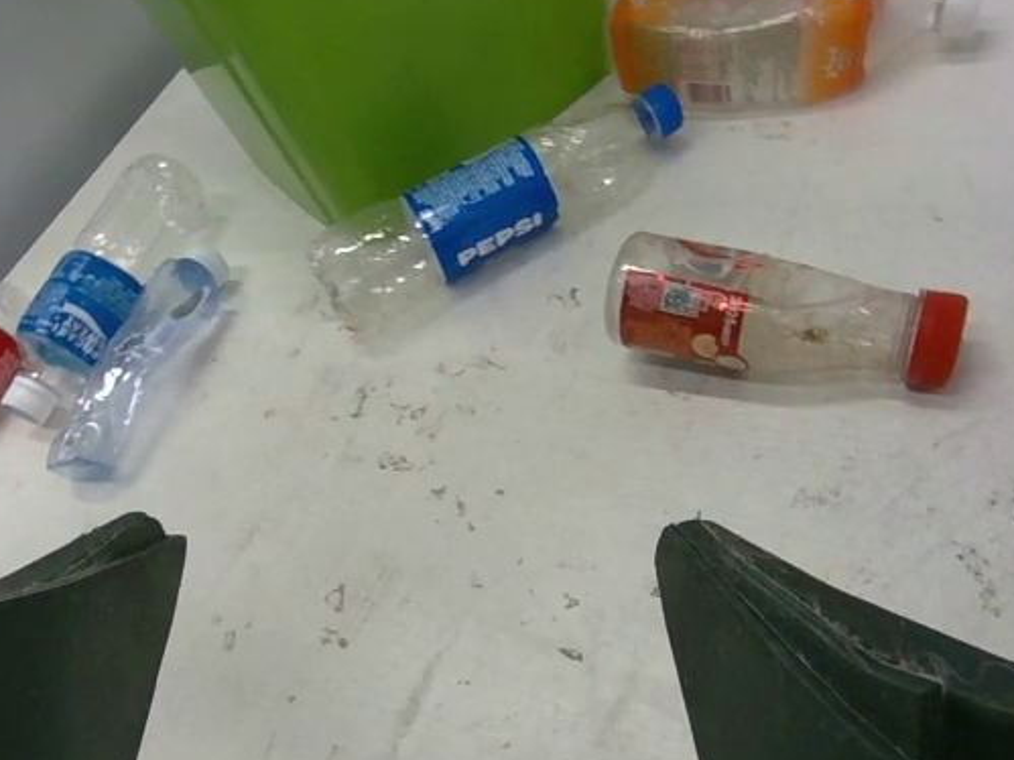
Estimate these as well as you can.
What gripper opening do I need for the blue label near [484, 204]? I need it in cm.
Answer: That'd be about 5.2 cm.
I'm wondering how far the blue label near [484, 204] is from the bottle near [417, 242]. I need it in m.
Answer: I get 0.043 m.
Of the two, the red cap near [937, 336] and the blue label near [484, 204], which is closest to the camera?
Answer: The red cap, it seems.
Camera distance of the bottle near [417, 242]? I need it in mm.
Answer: I'd estimate 497 mm.
